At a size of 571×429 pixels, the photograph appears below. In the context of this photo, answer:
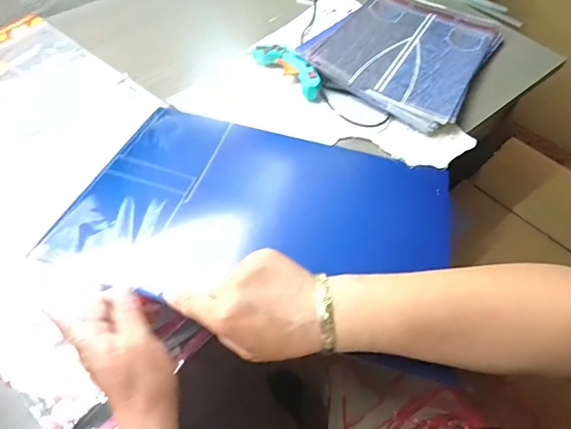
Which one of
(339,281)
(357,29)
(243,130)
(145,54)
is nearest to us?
(339,281)

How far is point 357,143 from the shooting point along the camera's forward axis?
1.886ft

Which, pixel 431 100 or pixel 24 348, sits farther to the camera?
pixel 431 100

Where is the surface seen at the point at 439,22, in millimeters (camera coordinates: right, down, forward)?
(261, -325, 729)

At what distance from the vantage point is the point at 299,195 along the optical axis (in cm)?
52.9

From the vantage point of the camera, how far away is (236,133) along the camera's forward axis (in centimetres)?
55.0

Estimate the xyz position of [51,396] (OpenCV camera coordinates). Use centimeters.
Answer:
(-20.8, 16.1, 38.1)

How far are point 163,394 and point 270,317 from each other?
103 mm

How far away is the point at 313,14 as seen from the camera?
740mm

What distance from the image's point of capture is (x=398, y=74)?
0.614 metres

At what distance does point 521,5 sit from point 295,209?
83.7 centimetres

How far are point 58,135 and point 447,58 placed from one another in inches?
22.96

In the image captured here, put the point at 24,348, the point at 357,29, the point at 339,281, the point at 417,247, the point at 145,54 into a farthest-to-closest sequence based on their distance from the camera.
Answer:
the point at 145,54
the point at 357,29
the point at 417,247
the point at 24,348
the point at 339,281

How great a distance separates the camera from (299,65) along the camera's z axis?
24.30 inches

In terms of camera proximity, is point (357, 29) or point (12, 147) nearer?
point (12, 147)

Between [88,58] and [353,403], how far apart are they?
63.9 centimetres

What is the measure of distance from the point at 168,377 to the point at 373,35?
0.583 meters

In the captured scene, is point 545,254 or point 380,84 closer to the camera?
point 380,84

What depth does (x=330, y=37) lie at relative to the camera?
0.650 m

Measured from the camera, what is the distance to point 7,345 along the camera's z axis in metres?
0.405

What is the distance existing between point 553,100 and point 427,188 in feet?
2.240

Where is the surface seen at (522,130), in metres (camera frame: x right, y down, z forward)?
(0.593, -0.211, 1.076)

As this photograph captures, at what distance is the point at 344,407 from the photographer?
1.904ft
